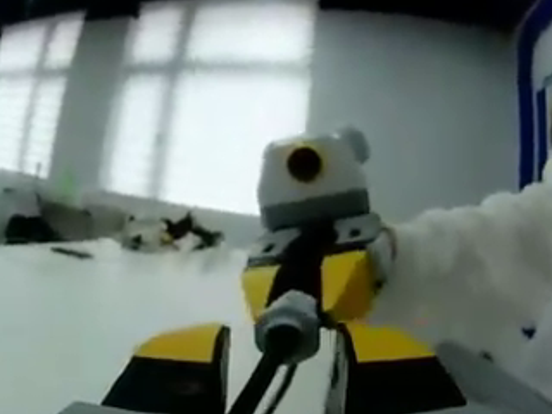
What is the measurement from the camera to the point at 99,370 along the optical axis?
0.533m

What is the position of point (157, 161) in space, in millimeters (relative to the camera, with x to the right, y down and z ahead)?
(-863, -320, 2559)

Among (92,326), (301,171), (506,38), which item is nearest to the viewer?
(301,171)

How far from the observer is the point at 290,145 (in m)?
0.256

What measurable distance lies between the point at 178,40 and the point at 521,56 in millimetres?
2548

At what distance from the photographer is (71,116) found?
2.694 meters

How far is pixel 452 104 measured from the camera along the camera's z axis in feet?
7.211

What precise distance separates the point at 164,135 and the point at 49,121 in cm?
123.7

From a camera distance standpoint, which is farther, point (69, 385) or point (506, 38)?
point (506, 38)

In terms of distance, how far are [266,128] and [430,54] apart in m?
1.270

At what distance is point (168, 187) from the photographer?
254.4 centimetres

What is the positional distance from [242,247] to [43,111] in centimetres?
219.3

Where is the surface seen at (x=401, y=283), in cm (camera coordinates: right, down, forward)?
(12.0, 7.7, 33.6)

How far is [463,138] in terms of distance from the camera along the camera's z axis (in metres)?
2.187

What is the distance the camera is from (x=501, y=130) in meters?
2.132

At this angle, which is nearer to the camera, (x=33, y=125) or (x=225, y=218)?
(x=225, y=218)

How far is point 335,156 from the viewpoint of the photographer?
253 mm

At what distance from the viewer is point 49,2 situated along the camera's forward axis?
2.781m

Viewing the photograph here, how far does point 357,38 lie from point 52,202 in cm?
273.7

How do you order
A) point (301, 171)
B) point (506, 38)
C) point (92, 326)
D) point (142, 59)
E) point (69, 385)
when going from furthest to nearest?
point (142, 59)
point (506, 38)
point (92, 326)
point (69, 385)
point (301, 171)

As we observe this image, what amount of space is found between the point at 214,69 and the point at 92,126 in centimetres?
112.5

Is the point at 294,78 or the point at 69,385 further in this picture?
the point at 294,78

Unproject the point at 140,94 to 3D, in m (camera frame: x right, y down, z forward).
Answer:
(-1.052, -0.849, 2.588)
